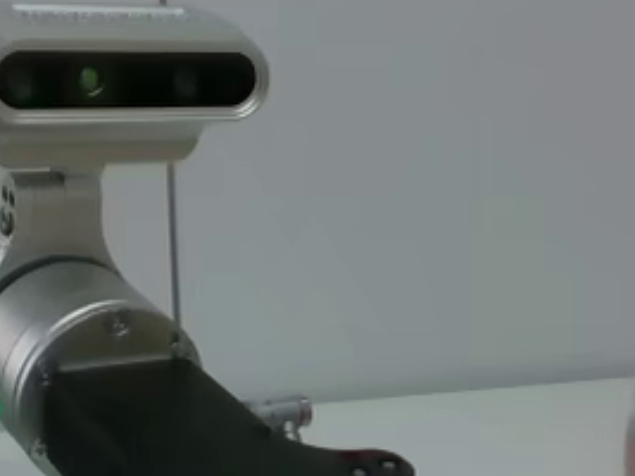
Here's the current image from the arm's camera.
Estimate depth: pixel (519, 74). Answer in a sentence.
The distance from the camera to pixel (519, 74) is 90.7 cm.

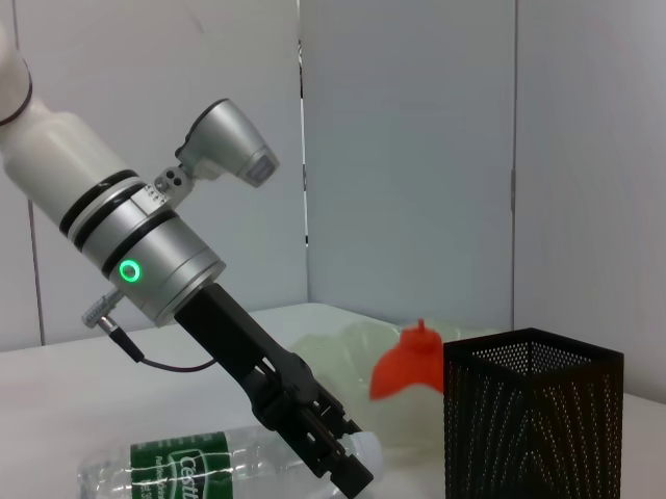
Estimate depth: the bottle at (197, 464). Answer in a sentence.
The distance from the camera to the bottle at (197, 464) is 35.6 cm.

